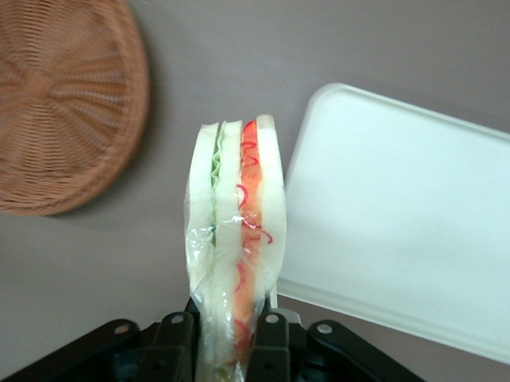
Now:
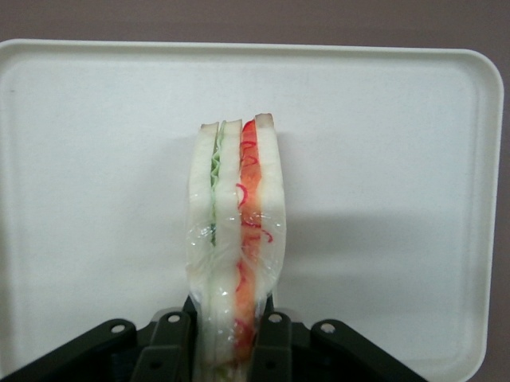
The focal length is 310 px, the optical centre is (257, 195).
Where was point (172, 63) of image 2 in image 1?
[422, 120]
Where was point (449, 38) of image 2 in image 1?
out of view
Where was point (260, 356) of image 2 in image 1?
on the gripper
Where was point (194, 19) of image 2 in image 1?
[444, 98]
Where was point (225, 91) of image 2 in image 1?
[447, 147]
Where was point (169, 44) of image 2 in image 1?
[425, 109]
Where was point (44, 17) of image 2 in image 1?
[356, 72]
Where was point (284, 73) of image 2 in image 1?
[486, 146]
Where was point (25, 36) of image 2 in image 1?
[341, 79]
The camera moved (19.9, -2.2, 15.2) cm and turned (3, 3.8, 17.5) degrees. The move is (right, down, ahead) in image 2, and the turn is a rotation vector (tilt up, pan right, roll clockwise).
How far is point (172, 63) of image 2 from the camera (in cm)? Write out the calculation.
In image 1: (422, 120)
Lens distortion: small
With the camera's turn undone = (422, 120) rotated by (-3, -3.8, -17.5) degrees = (369, 98)
Shift in x = 369 − 172 = 197 px
Pixels from centre = 369 − 257 = 112 px
Depth = (focal length × move right − pixels from centre × move ahead) ÷ shift = (310 × 19.9 − 112 × 15.2) ÷ 197 = (6169 − 1702.4) ÷ 197 = 4466.6 ÷ 197 = 22.7 cm
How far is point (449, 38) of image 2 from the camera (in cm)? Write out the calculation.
In image 1: out of view, so can't triangulate
Estimated depth ≈ 23.4 cm
